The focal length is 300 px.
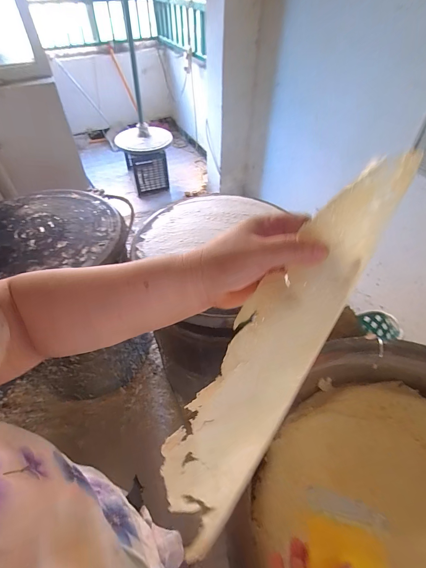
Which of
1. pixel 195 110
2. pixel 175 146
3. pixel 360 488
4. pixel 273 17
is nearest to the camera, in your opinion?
pixel 360 488

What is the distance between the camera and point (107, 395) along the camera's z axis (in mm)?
1369

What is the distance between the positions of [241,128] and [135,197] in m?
1.083

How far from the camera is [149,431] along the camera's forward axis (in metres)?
1.267

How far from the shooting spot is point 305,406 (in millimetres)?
741

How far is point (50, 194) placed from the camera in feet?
3.832

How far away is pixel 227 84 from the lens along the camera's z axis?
62.44 inches

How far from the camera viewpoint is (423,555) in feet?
1.807

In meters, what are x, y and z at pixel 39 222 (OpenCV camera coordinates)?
(-0.625, -0.220, 1.066)

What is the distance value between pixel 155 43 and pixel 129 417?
2375 millimetres

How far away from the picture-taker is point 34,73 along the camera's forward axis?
1411mm

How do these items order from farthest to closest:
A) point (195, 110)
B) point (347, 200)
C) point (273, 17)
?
1. point (195, 110)
2. point (273, 17)
3. point (347, 200)

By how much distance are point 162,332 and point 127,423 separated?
0.525 metres

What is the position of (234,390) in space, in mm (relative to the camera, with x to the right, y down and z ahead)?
(16, 83, 227)

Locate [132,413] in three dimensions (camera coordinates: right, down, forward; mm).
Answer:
(-368, 591, 1321)

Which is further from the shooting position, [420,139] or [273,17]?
[273,17]

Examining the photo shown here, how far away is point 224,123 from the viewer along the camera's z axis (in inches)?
70.41

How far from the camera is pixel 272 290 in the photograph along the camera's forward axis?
0.787 feet

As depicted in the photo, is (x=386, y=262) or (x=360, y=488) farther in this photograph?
(x=386, y=262)

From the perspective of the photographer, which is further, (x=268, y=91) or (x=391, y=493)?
(x=268, y=91)

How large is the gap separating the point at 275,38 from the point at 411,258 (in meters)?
1.042

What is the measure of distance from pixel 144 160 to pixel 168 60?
0.649 m

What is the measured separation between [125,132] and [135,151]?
15.9cm
